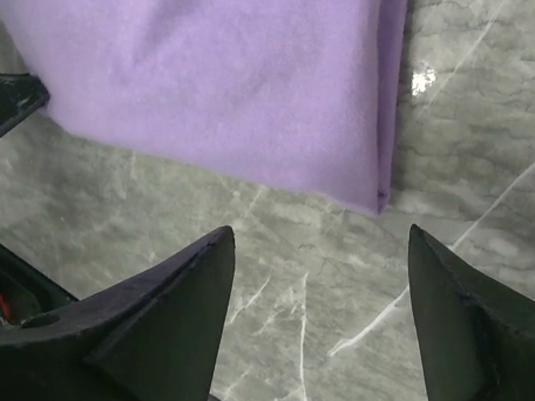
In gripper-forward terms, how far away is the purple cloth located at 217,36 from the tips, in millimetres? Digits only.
68

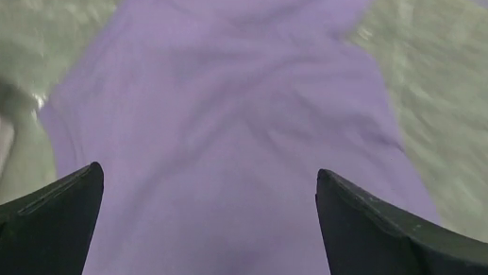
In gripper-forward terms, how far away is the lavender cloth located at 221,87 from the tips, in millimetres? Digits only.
173

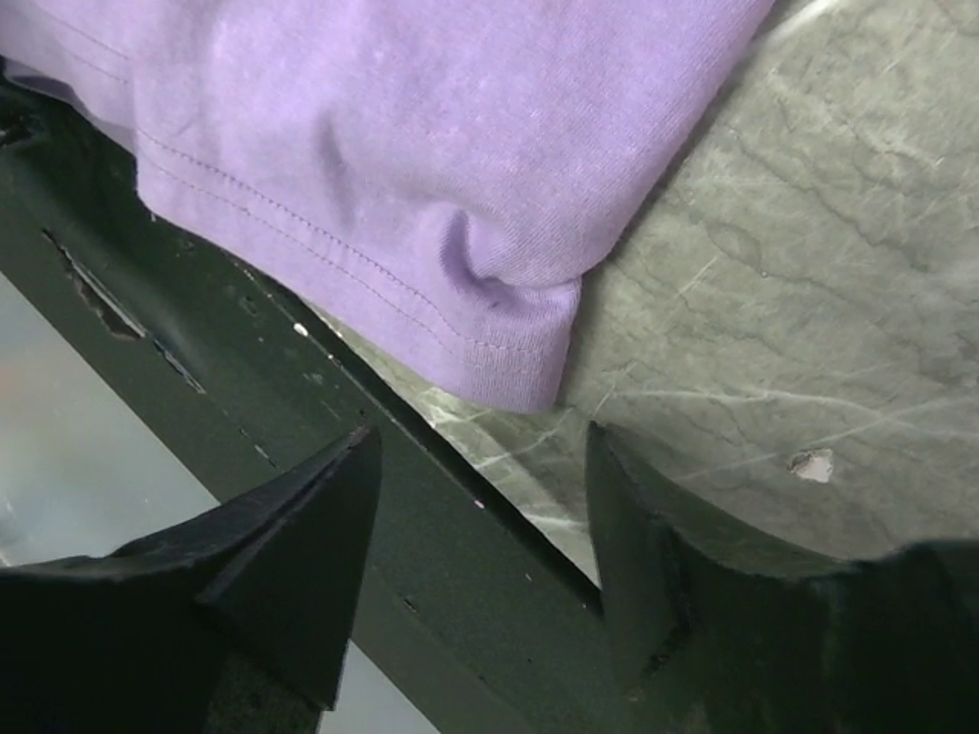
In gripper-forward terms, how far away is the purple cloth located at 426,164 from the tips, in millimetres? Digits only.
30

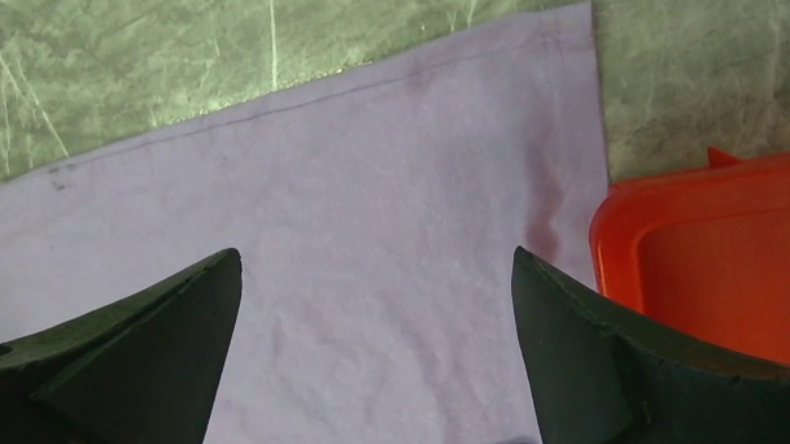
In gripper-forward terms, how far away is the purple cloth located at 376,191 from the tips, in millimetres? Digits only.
91

